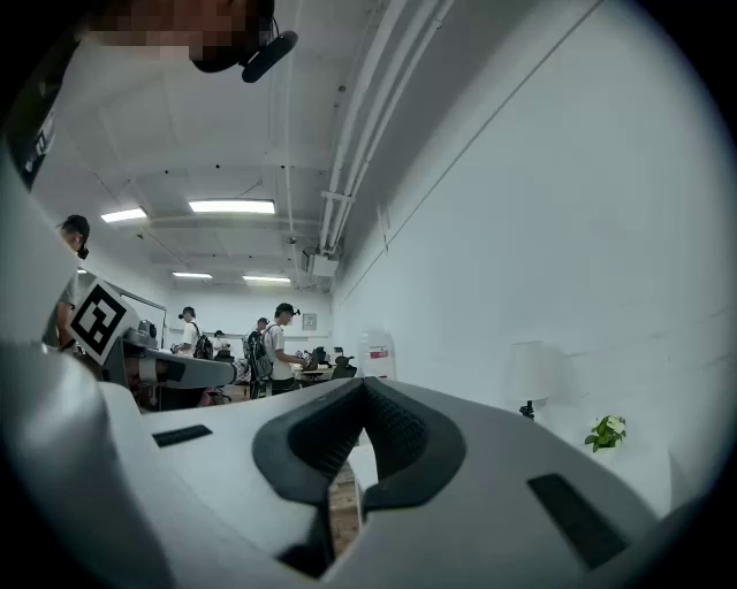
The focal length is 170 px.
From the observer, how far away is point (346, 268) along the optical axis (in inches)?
149.92

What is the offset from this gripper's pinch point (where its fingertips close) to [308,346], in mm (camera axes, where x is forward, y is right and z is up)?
(5285, -1971, -1819)

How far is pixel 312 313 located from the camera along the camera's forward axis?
578.1cm

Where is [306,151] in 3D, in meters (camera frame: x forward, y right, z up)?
(2.102, -0.912, 2.068)

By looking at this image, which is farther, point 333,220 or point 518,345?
point 333,220

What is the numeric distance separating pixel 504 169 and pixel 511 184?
0.10 metres

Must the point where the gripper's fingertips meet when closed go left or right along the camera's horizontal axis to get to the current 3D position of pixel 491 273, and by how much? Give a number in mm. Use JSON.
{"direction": "right", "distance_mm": 572}

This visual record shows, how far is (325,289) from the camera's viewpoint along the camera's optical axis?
6.11 metres

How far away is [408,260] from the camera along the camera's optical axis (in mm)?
1412

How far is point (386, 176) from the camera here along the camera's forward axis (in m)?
1.93

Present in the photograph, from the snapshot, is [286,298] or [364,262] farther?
[286,298]

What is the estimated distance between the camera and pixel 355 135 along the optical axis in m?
1.84

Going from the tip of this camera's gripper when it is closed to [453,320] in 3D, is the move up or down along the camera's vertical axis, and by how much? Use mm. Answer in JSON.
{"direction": "down", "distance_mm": 118}

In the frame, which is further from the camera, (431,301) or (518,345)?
(431,301)

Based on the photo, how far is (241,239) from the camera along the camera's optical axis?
3.61 metres

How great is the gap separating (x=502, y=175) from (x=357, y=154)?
1.29 meters

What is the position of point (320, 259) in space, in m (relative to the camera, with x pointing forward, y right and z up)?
(3.552, -0.999, 0.645)

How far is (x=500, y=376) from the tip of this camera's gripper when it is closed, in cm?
82.3

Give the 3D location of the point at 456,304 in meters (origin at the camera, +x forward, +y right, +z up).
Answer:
(0.899, 0.489, -0.079)

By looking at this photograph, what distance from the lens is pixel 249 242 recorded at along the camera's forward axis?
3.74 m

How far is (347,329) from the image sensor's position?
3.50 m

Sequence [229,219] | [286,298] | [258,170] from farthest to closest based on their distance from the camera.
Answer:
[286,298] > [229,219] > [258,170]

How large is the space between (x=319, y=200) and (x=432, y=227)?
2.72 m

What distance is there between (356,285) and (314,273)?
161.3 cm

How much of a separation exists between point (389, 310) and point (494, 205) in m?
1.25

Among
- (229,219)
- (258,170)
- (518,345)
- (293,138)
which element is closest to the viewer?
(518,345)

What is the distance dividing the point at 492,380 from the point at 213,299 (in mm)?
7303
